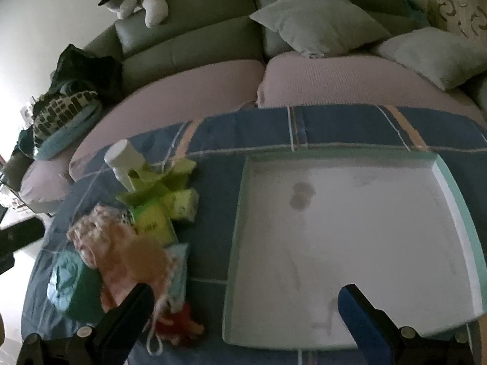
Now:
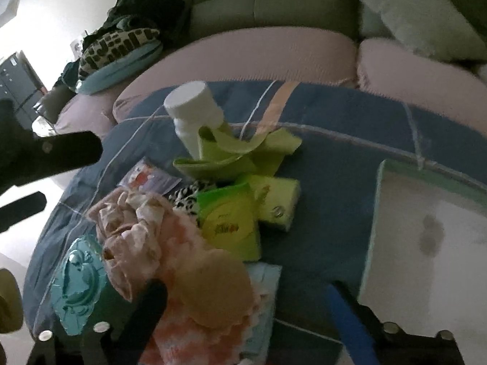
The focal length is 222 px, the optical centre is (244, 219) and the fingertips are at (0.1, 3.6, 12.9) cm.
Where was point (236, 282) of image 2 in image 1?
[153, 250]
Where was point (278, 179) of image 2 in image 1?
[181, 191]
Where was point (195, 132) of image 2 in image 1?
[126, 175]
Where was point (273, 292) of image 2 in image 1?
[183, 258]
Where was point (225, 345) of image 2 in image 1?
[156, 293]
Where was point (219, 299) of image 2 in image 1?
[146, 262]
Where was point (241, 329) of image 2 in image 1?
[164, 281]
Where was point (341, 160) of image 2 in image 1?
[228, 167]
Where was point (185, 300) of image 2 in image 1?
[127, 265]
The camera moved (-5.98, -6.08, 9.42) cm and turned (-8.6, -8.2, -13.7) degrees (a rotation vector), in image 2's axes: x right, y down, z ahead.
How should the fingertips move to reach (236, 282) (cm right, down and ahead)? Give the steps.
In image 1: (153, 250)
Lens distortion: small
Without the rotation = (153, 250) rotated by (8.6, 8.2, 13.7) degrees = (188, 198)
Shift in y = 198 - 282 = -84 px
Pixels from centre = 198 - 219 = -21 px
Depth = (focal length * move down - pixels from centre * move ahead) / shift = (222 * (-6.08) - (-21) * 9.42) / (-84) = (-1349.76 - (-197.82)) / (-84) = -1151.94 / (-84) = 13.7 cm
Right of the camera = (x - centre x) * depth / focal length = (236 - 244) * 13.7 / 222 = -0.5 cm
Down from the camera = (y - centre y) * depth / focal length = (282 - 219) * 13.7 / 222 = 3.9 cm
From the fingertips = (right, down, depth) - fingertips = (-0.5, 3.9, 13.7) - (0.1, 3.6, 12.9) = (-0.6, 0.3, 0.8) cm
Between the fingers? maybe
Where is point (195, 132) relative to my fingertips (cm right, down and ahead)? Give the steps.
In image 1: (126, 175)
Lens distortion: too large to triangulate
Depth: about 21.2 cm
Right of the camera: about -5.0 cm
Down from the camera: about -8.9 cm
From the fingertips = (right, down, depth) - fingertips = (-5.0, -8.9, 21.2) - (0.1, 3.6, 12.9) = (-5.1, -12.5, 8.3) cm
Between the fingers? no
